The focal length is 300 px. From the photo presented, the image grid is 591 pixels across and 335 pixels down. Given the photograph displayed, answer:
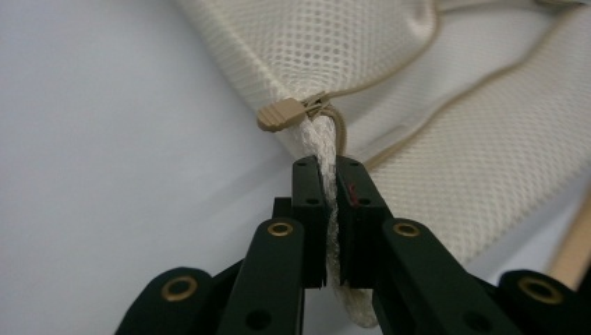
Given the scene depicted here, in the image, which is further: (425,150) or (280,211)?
(425,150)

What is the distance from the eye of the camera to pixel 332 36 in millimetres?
147

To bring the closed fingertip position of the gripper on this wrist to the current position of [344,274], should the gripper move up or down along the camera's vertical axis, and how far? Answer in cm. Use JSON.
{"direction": "down", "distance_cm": 2.2}

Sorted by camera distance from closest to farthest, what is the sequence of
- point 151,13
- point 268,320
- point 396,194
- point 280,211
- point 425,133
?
1. point 268,320
2. point 280,211
3. point 396,194
4. point 425,133
5. point 151,13

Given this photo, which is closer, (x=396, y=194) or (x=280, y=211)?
(x=280, y=211)

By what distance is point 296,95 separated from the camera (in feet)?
0.421

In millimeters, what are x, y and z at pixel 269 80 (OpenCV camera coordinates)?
(-11, -38, 132)

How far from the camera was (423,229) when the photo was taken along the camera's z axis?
7.1 centimetres

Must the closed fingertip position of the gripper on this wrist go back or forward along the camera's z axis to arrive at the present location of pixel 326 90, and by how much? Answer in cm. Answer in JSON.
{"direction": "forward", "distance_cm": 2.7}

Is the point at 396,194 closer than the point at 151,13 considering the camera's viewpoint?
Yes

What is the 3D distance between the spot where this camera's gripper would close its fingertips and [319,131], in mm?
21

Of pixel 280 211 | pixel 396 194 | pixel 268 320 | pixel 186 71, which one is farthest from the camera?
pixel 186 71

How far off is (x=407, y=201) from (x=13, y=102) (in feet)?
0.762

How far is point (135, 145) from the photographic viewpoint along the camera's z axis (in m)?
0.162

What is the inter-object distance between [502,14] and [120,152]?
0.270 meters

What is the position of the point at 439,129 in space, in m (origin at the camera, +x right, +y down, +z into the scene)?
(0.077, -0.021, 0.160)

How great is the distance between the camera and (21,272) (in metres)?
0.123

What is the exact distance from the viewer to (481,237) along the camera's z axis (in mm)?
111

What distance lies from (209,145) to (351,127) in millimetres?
76

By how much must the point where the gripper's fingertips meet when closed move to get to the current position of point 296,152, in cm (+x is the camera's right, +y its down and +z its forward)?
(-0.9, -1.4, 2.5)

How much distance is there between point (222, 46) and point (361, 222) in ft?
0.384

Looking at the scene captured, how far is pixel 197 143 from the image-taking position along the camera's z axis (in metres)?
0.162

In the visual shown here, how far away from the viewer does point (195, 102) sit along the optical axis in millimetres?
181

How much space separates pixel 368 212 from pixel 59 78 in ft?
0.725

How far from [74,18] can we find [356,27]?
231mm

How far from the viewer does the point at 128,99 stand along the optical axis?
18.4cm

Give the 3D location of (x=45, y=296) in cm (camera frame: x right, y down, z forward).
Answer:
(-9.8, 5.0, 11.7)
